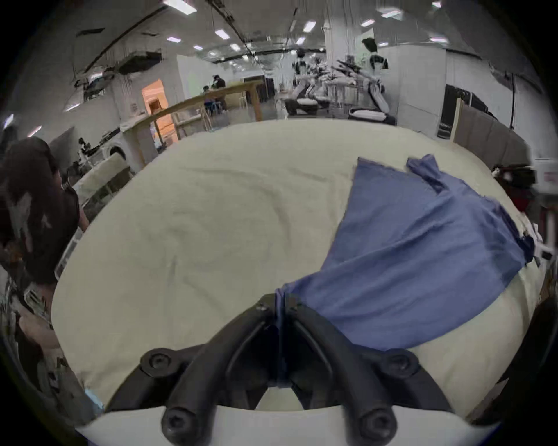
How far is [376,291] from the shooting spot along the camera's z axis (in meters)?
0.157

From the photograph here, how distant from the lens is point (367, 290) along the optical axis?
158mm

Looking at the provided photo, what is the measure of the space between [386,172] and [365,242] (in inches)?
8.56

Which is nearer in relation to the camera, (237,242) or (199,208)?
(237,242)

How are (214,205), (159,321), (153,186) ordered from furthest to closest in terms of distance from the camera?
(153,186)
(214,205)
(159,321)

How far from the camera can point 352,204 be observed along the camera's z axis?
251 mm

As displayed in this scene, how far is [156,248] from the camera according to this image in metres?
0.230

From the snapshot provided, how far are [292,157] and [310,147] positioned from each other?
91 mm

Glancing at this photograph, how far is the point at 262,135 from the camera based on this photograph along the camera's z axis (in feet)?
1.962

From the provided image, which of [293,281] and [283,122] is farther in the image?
[283,122]

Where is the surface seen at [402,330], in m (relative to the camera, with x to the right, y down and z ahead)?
(0.134, 0.116, 0.121)

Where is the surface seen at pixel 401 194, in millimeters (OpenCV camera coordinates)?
(227, -54, 251)

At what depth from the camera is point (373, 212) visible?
0.760 ft

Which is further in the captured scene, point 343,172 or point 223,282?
point 343,172

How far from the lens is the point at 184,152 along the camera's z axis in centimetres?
61.2

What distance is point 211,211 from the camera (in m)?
0.281

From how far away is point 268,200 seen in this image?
28.4 cm

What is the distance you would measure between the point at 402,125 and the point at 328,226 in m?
3.485

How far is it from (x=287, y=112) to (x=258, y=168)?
3.553 m

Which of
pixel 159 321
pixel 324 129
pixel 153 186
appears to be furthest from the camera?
pixel 324 129

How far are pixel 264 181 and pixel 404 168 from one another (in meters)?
0.371

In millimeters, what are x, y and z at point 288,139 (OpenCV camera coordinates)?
(32, -291, 525)

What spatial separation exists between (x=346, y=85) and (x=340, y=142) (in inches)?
138.05
